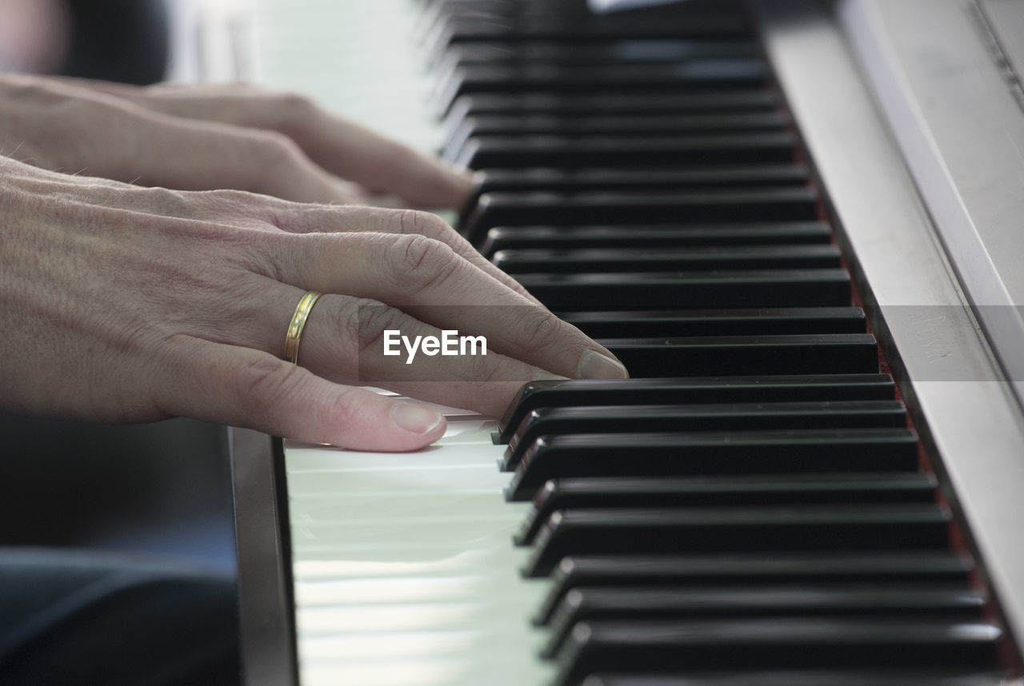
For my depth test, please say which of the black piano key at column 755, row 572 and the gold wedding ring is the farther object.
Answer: gold wedding ring
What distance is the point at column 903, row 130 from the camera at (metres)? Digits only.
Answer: 0.481
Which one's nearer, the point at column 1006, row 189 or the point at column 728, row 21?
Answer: point at column 1006, row 189
